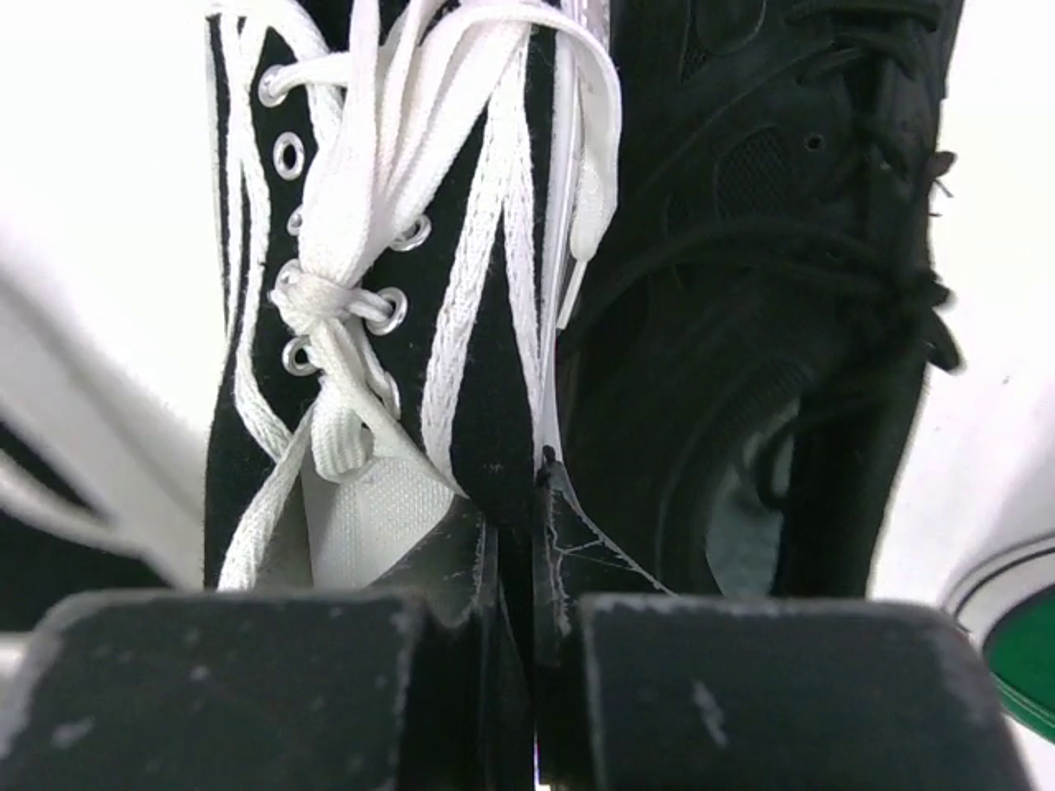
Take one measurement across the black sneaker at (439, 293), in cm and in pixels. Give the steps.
Real size: about 6.8 cm
Edge pixels: (229, 293), (563, 294)
Size in pixels = sqrt((563 - 229)^2 + (294 - 293)^2) = 334 px
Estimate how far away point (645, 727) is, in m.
0.030
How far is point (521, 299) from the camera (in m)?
0.111
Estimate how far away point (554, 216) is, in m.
0.118
